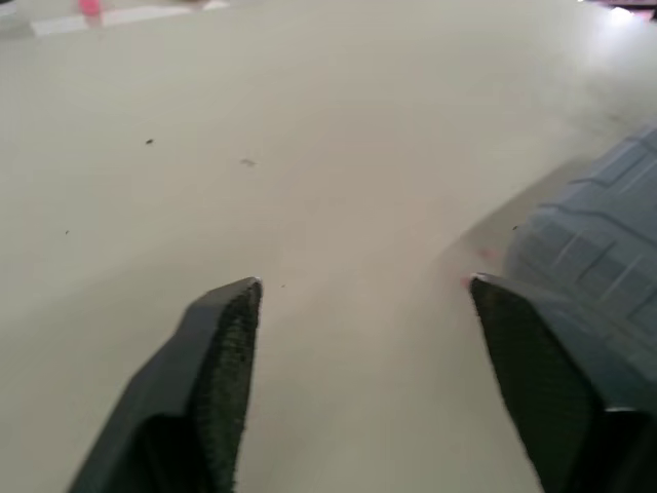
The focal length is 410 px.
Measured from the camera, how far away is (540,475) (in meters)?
0.071

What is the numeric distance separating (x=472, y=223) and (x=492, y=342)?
188 millimetres

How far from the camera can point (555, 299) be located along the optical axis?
77 millimetres

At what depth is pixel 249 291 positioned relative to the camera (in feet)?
0.304

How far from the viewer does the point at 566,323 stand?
70 mm

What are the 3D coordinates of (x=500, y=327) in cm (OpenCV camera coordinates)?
(3.7, 1.7, 8.8)

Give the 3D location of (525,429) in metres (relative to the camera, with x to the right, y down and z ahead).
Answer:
(0.037, 0.034, 0.075)

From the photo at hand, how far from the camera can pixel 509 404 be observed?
3.22 inches

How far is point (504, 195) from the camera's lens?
295 mm

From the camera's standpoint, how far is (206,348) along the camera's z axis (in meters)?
0.065

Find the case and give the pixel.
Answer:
(595, 267)

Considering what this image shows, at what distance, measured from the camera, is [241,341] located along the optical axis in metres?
0.083
